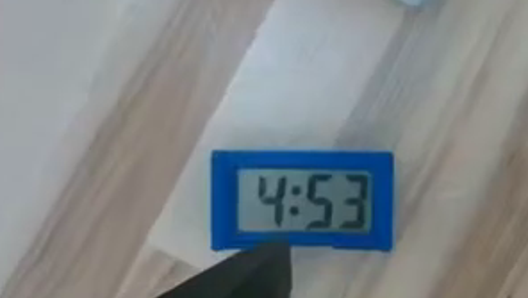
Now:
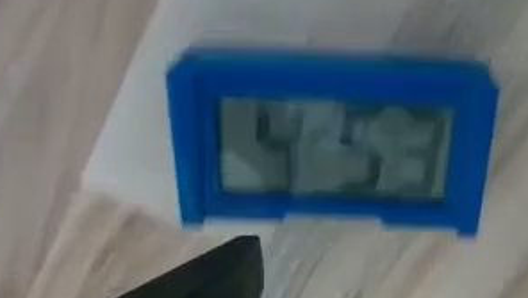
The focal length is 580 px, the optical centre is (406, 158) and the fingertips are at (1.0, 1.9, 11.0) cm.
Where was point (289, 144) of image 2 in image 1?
[277, 200]
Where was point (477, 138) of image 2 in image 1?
[386, 190]
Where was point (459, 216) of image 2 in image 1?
[381, 241]
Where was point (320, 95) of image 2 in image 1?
[295, 167]
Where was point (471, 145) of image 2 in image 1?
[384, 195]
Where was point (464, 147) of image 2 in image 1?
[379, 196]
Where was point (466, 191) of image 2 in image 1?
[383, 225]
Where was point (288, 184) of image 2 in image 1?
[276, 225]
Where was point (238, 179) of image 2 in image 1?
[246, 223]
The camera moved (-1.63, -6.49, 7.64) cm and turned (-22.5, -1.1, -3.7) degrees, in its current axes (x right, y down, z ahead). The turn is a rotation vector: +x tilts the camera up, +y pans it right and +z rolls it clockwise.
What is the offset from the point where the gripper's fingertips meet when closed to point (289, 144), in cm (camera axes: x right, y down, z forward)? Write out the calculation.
In image 1: (277, 200)
Lens distortion: small
Corrected for the turn = (277, 200) rotated by (22.5, 1.1, 3.7) degrees = (287, -43)
Parallax in y = -43 - 144 = -187 px
Pixels from centre = -43 - 158 = -201 px
Depth = (focal length · move down - pixels from centre · move ahead) / parallax = (580 · (-6.49) - (-201) · 7.64) / (-187) = (-3764.2 - (-1535.64)) / (-187) = -2228.56 / (-187) = 11.9 cm
Right of the camera = (x - centre x) · depth / focal length = (289 - 406) · 11.9 / 580 = -2.4 cm
Down from the camera = (y - centre y) · depth / focal length = (144 - 158) · 11.9 / 580 = -0.3 cm
From the fingertips = (right, down, depth) - fingertips = (-2.4, -0.3, 11.9) - (1.0, 1.9, 11.0) = (-3.4, -2.2, 0.9) cm
Between the fingers? no
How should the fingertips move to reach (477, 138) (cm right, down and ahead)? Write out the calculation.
In image 1: (386, 190)
Lens distortion: small
Corrected for the turn = (386, 190) rotated by (22.5, 1.1, 3.7) degrees = (402, -46)
Parallax in y = -46 - 138 = -184 px
Pixels from centre = -46 - 158 = -204 px
Depth = (focal length · move down - pixels from centre · move ahead) / parallax = (580 · (-6.49) - (-204) · 7.64) / (-184) = (-3764.2 - (-1558.56)) / (-184) = -2205.64 / (-184) = 12.0 cm
Right of the camera = (x - centre x) · depth / focal length = (477 - 406) · 12.0 / 580 = 1.5 cm
Down from the camera = (y - centre y) · depth / focal length = (138 - 158) · 12.0 / 580 = -0.4 cm
From the fingertips = (right, down, depth) - fingertips = (1.5, -0.4, 12.0) - (1.0, 1.9, 11.0) = (0.5, -2.3, 1.0) cm
Between the fingers? no
